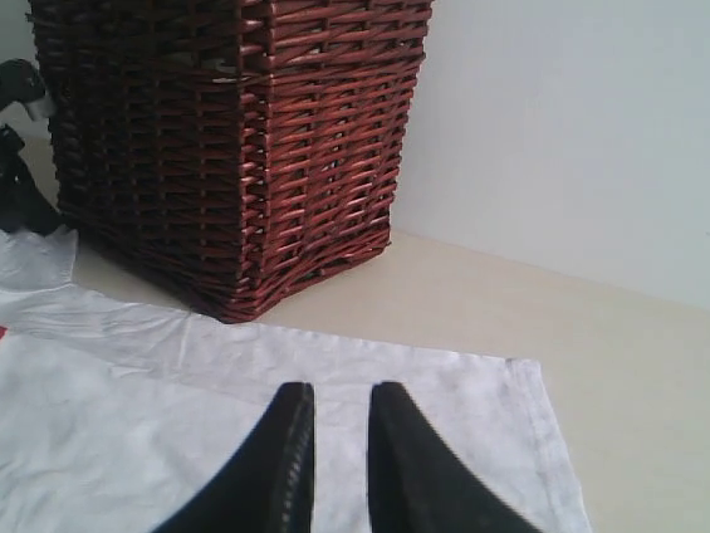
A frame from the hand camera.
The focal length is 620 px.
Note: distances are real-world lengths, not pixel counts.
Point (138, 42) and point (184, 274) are 0.183m apart.
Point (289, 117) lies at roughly 0.419m from the camera.
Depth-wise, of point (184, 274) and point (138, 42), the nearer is point (138, 42).
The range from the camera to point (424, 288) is 0.603m.
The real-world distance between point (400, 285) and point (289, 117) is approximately 0.235m.
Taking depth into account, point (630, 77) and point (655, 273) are 0.201m apart.
